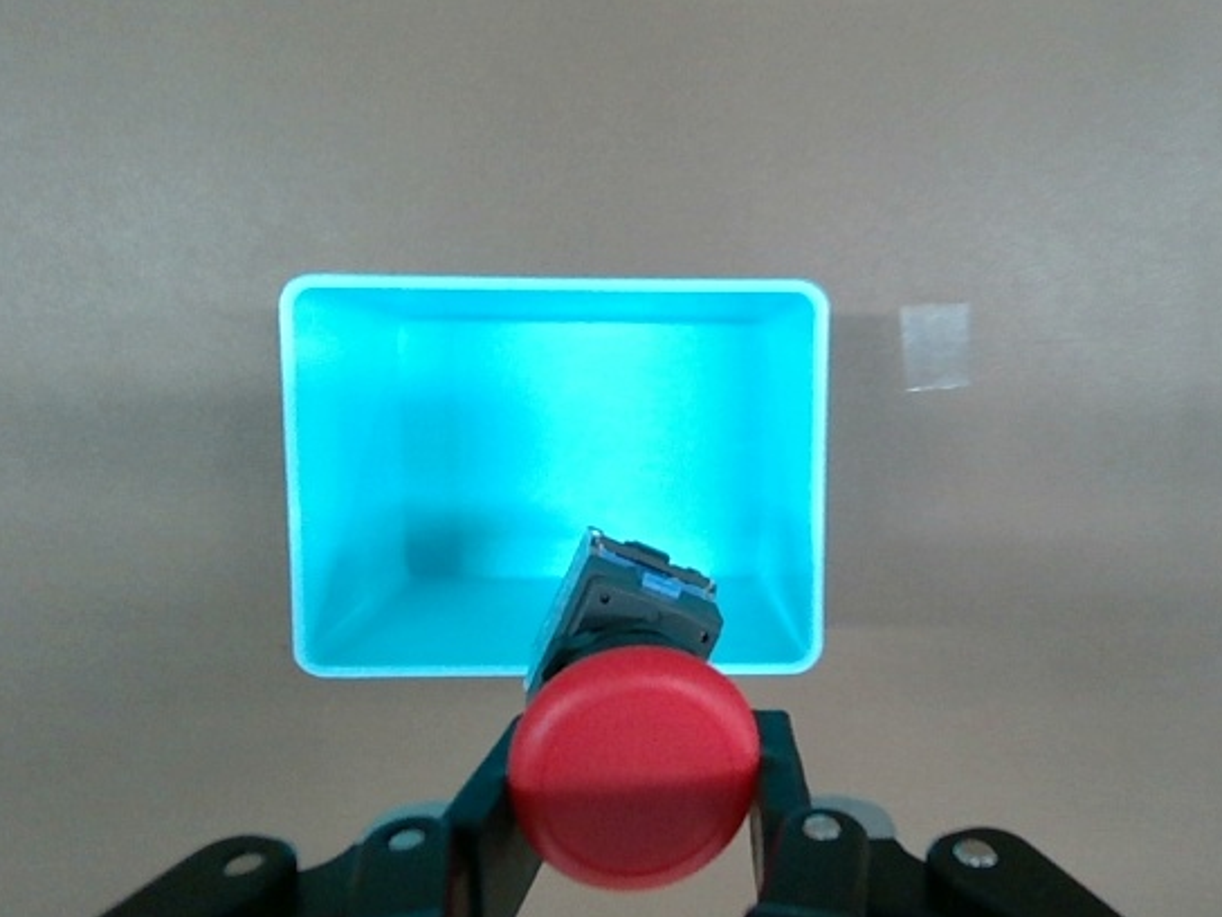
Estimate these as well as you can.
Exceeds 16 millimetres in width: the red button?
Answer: yes
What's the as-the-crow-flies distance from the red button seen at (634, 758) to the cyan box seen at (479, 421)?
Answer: about 190 millimetres
